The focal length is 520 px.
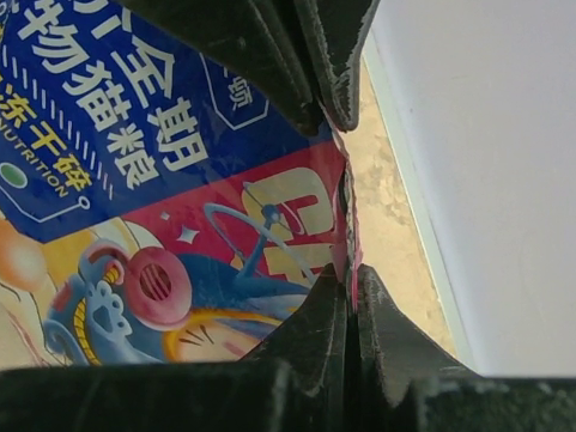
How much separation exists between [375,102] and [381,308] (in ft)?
1.407

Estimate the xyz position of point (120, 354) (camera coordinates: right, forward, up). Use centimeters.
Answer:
(-6.8, 22.7, -5.8)

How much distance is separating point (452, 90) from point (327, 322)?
42.4 cm

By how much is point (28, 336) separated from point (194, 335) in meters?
0.112

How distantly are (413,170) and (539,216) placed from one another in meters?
0.136

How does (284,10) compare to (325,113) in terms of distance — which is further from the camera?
(325,113)

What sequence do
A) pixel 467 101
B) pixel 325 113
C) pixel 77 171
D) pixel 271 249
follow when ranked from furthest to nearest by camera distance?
pixel 467 101, pixel 77 171, pixel 271 249, pixel 325 113

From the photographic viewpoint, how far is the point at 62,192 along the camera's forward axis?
0.203 meters

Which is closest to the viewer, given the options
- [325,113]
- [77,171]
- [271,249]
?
[325,113]

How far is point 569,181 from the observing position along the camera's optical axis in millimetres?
401

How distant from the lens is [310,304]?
10.9 centimetres

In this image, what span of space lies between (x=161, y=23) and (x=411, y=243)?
46.7 centimetres

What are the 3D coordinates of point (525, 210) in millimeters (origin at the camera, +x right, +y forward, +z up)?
(214, 446, 5)

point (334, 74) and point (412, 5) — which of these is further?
point (412, 5)

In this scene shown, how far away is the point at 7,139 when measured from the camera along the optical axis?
0.201 metres

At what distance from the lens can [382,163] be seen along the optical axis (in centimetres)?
50.7

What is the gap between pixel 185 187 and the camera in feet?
0.566

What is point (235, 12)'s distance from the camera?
78 millimetres

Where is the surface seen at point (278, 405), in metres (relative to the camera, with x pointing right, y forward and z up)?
(-0.001, 0.035, -0.013)

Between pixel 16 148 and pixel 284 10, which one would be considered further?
pixel 16 148

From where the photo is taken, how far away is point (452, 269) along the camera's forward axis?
536 millimetres

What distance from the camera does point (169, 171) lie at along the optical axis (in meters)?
0.173
